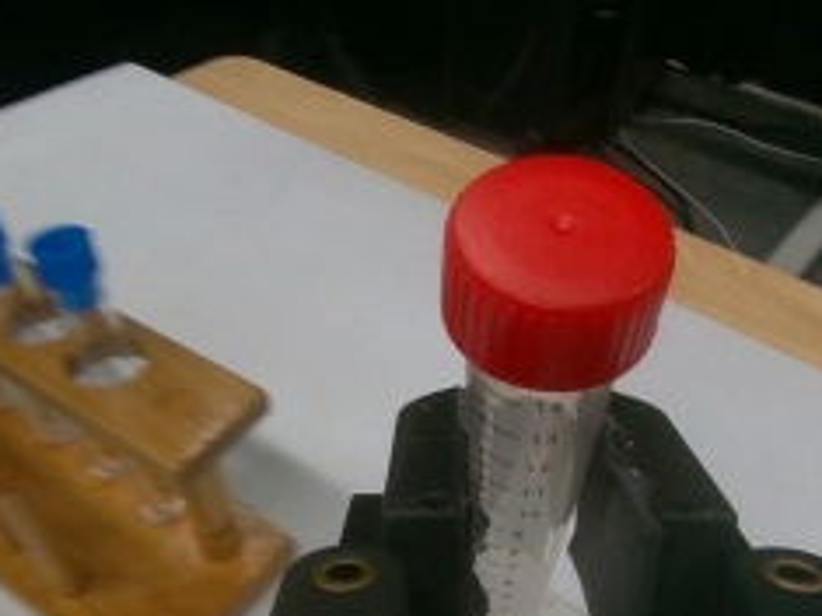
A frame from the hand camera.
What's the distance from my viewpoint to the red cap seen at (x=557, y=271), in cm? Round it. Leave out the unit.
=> 5
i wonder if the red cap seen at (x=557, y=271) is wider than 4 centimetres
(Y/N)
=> N
